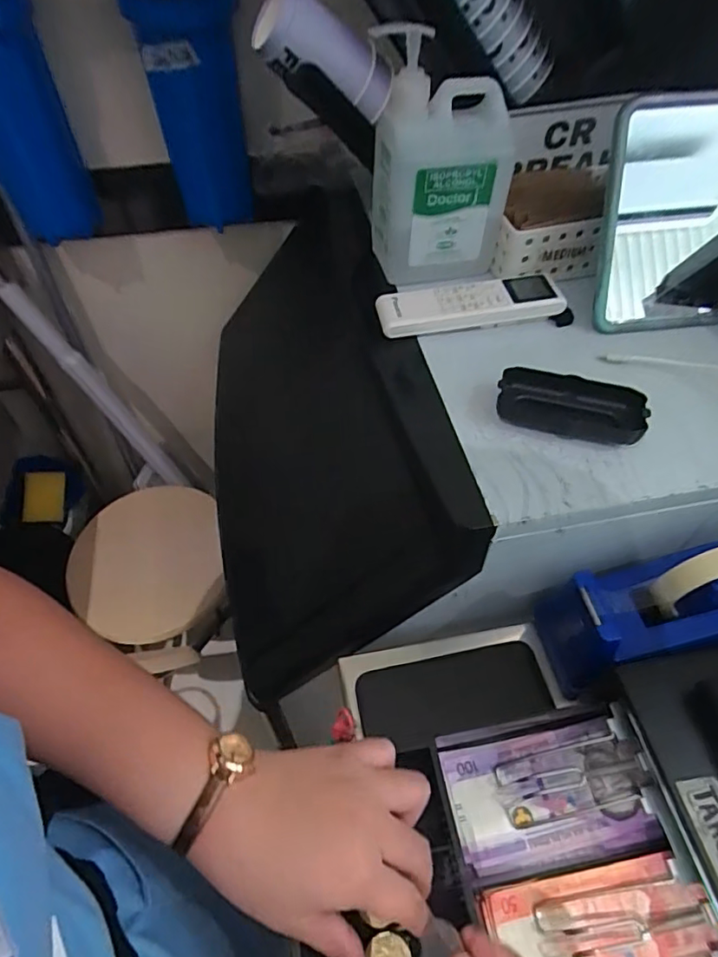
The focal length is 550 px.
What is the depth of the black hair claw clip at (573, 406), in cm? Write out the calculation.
Endpoints: (498, 391), (647, 424)
Actual size: about 12.4 cm
Size in pixels = sqrt((647 - 498)^2 + (424 - 391)^2) = 153 px
Distance from the camera = focal length * actual size / size in pixels = 550 * 12.4 / 153 = 44.6 cm
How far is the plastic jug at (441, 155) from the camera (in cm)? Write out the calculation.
Endpoints: (421, 24), (423, 285)
Actual size: about 24.8 cm
Size in pixels = sqrt((423 - 421)^2 + (285 - 24)^2) = 261 px
Distance from the camera = focal length * actual size / size in pixels = 550 * 24.8 / 261 = 52.3 cm
